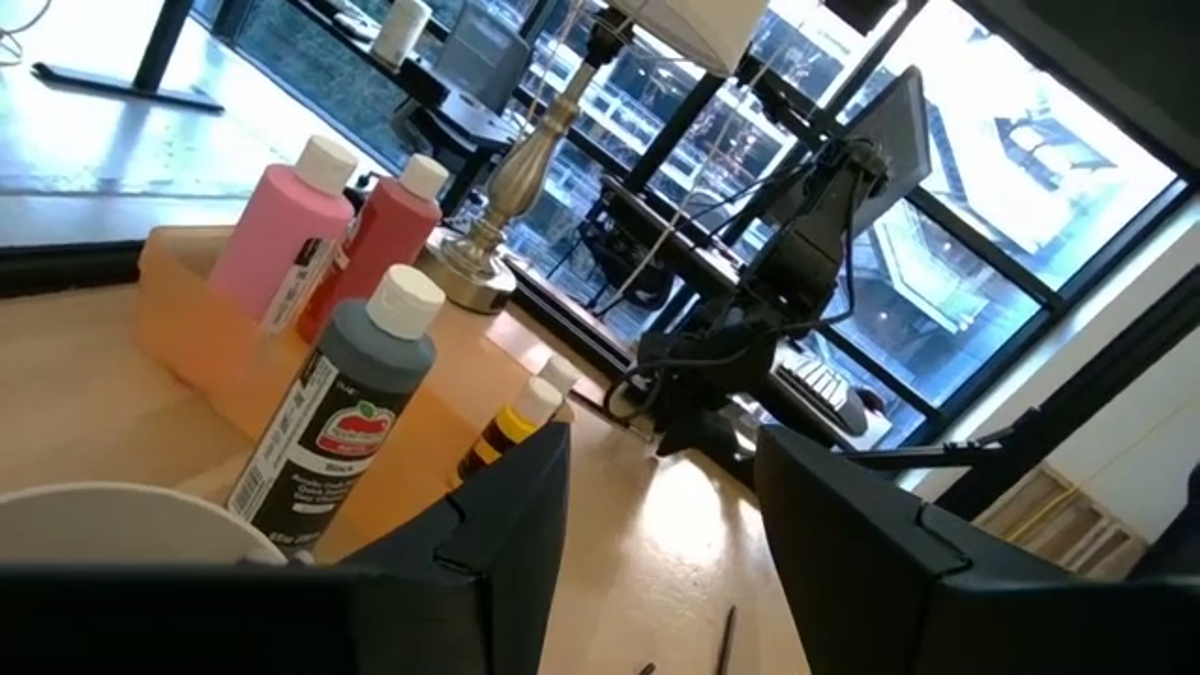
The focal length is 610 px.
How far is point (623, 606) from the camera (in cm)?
44.7
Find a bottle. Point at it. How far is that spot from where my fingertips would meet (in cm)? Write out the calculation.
Where the fingertips would meet: pixel (661, 450), depth ≈ 11.0 cm
Bottle: pixel (364, 368), depth ≈ 25.7 cm
Forward = object depth - fingertip depth = 25.7 - 11.0 = 14.7 cm
Right of the fingertips ≈ -11.2 cm
Down from the fingertips ≈ -0.9 cm
Straight-line distance = √(forward² + right² + down²) = √(14.7² + (-11.2)² + (-0.9)²) = 18.5 cm
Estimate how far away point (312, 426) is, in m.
0.265
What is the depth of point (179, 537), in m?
0.166
